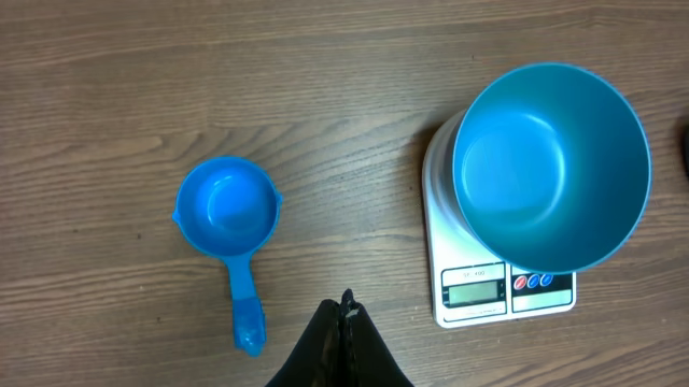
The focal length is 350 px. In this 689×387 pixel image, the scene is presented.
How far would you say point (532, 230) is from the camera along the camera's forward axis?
0.334 metres

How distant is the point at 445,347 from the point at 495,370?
6.2cm

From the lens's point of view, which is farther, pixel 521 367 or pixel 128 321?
pixel 521 367

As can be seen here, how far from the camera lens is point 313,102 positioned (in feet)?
1.180

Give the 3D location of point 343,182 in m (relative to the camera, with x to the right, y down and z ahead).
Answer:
(-0.002, -0.013, 0.360)

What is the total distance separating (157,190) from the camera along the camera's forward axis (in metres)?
0.340

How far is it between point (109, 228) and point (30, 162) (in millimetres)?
95

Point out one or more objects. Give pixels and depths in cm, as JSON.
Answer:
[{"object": "scale", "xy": [504, 292], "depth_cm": 35.5}, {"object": "scoop", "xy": [229, 206], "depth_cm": 34.3}, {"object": "bowl", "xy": [551, 167], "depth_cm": 34.3}]

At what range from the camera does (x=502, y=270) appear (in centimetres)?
35.3

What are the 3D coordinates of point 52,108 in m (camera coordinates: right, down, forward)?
(-0.283, -0.083, 0.333)

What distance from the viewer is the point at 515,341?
1.224 ft

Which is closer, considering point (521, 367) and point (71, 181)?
point (71, 181)

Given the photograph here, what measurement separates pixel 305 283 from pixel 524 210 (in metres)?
0.230

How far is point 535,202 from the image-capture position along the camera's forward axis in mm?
343

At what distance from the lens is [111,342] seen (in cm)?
33.1

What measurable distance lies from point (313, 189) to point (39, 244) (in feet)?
0.866

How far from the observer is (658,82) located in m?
0.402

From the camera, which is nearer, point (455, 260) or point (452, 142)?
point (452, 142)
